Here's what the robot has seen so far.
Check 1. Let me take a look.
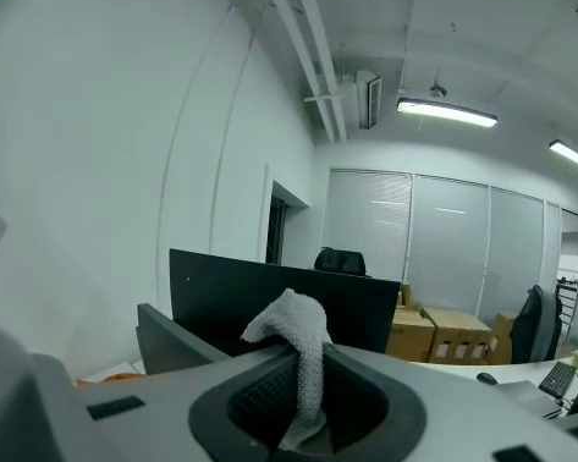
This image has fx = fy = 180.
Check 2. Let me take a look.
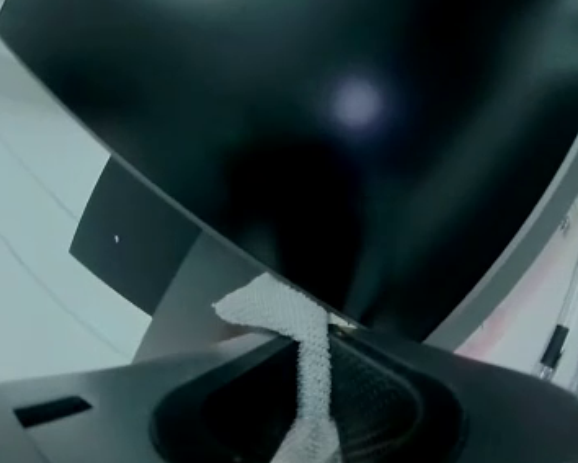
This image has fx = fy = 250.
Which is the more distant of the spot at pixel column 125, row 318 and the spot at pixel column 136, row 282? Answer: The spot at pixel column 125, row 318 is further away.
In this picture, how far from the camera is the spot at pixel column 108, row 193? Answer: Roughly 34 centimeters.
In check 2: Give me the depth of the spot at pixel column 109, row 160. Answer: I'd say 33 centimeters.
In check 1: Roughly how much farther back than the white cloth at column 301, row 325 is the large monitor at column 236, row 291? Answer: My estimate is 33 centimeters.
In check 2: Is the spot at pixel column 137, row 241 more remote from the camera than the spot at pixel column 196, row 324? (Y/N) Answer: Y
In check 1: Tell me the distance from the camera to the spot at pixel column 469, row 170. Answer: Approximately 191 centimeters.
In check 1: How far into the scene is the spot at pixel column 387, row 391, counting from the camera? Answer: 5 centimeters, roughly.
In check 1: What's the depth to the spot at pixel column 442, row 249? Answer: 199 centimeters, roughly.
